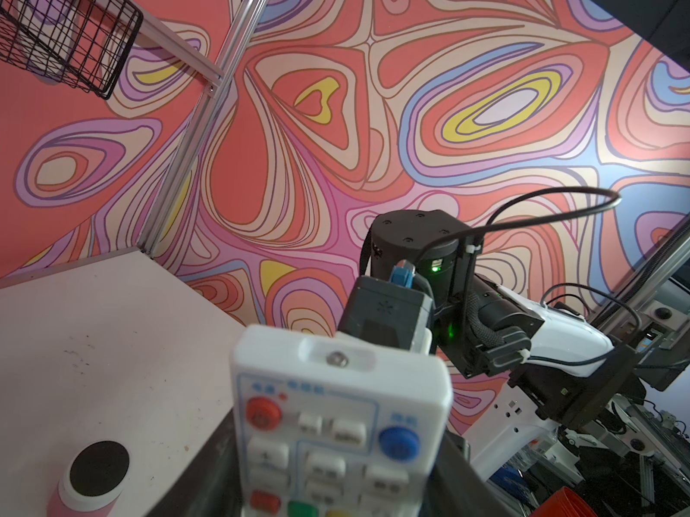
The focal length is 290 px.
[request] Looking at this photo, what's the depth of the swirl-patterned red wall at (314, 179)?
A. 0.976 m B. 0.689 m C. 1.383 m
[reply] B
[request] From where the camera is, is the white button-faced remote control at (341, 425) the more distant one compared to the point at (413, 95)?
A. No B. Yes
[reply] A
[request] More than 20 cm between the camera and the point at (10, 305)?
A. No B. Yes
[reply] B
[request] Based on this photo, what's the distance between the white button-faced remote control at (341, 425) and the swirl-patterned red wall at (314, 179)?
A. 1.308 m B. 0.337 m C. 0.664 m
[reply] C
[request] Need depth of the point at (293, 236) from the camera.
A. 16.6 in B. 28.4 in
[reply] B
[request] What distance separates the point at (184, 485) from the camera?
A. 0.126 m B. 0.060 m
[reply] B
